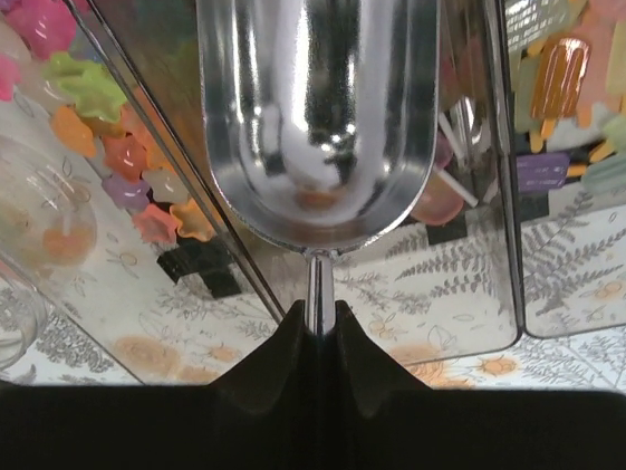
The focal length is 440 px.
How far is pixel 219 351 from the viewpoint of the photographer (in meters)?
0.276

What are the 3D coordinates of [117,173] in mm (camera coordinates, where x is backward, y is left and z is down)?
(-191, 84, -26)

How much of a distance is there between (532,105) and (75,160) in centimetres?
18.5

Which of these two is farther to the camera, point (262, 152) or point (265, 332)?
point (265, 332)

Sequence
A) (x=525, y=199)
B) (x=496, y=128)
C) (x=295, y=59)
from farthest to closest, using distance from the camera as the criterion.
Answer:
(x=525, y=199), (x=496, y=128), (x=295, y=59)

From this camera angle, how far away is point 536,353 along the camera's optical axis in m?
0.259

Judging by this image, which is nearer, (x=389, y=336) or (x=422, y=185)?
(x=422, y=185)

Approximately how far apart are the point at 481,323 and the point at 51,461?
9.60 inches

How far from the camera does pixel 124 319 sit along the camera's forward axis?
10.30 inches

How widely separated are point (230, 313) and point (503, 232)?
15.2 centimetres

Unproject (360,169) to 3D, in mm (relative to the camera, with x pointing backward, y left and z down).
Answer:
(-120, -13, -18)

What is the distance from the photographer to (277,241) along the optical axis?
0.391 feet

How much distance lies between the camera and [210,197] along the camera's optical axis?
19.5cm

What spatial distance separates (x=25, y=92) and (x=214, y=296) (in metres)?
0.126

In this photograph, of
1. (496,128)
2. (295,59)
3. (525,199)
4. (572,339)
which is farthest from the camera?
(572,339)

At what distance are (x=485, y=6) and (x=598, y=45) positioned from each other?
0.128 feet

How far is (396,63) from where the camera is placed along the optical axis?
0.382 feet

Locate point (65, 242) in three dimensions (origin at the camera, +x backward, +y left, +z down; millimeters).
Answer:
(-223, 125, 4)

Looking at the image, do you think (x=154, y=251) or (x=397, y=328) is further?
(x=397, y=328)

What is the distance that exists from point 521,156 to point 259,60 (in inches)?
4.50

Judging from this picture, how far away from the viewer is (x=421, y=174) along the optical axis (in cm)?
11.9

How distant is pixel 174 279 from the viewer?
235 millimetres

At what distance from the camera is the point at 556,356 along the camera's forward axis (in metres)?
0.259
